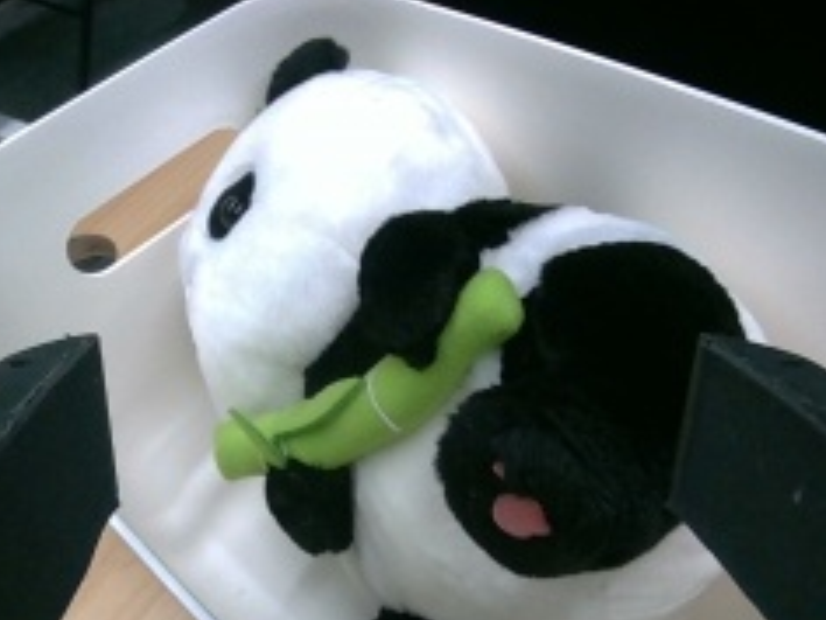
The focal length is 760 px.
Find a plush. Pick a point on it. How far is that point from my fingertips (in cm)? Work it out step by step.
Where the fingertips would meet: at (384, 373), depth ≈ 10.8 cm
Plush: at (446, 327), depth ≈ 18.7 cm
Forward = object depth − fingertip depth = 18.7 − 10.8 = 7.9 cm
Right of the fingertips ≈ 1.9 cm
Down from the fingertips ≈ -1.5 cm
Straight-line distance = √(forward² + right² + down²) = √(7.9² + 1.9² + (-1.5)²) = 8.3 cm
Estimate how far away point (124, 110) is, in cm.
25.9
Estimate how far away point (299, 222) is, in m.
0.230
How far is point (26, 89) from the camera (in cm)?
202.4
